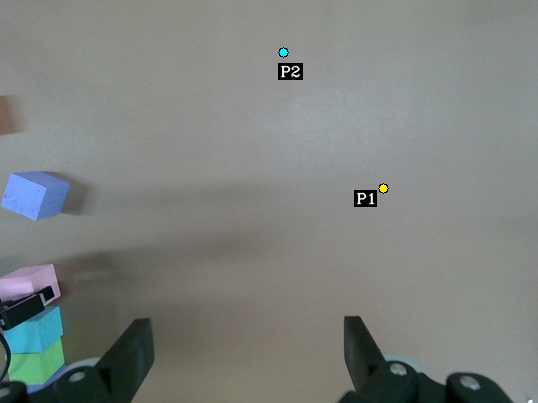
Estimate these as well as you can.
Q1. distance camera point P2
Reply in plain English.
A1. 0.538m from the camera.

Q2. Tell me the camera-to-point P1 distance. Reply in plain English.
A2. Estimated at 0.568m.

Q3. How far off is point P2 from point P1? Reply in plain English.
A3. About 0.288m.

